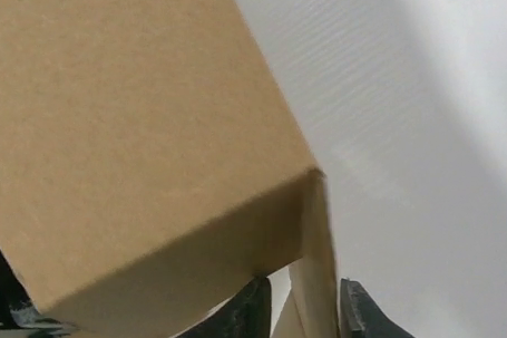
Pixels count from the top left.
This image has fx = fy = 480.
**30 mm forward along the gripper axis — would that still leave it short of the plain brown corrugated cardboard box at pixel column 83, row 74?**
Nope

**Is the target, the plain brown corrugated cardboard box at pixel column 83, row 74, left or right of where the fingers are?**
Left

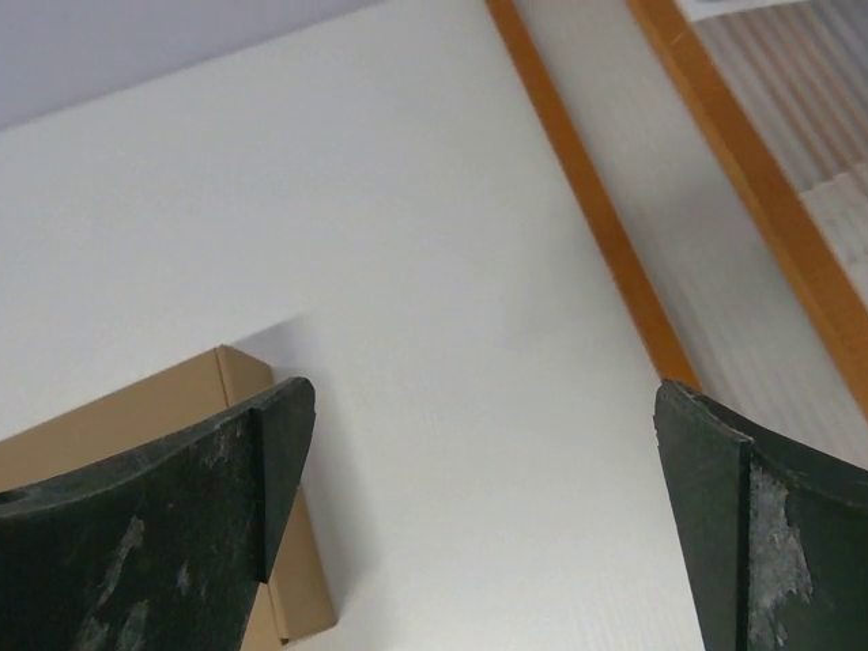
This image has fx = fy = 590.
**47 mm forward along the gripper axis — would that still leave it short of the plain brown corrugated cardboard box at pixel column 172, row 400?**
Yep

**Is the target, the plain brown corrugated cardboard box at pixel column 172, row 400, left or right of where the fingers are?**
Left

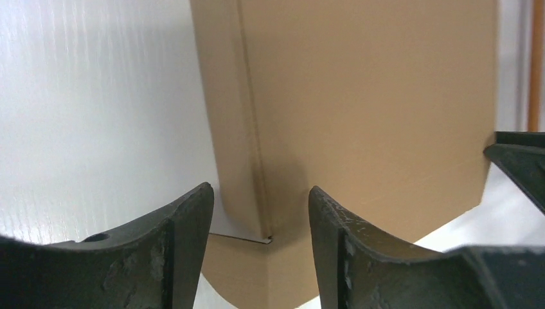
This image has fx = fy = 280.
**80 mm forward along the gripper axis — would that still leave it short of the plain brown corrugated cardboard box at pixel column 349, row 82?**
Nope

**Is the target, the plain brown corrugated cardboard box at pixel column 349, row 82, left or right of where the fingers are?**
Right

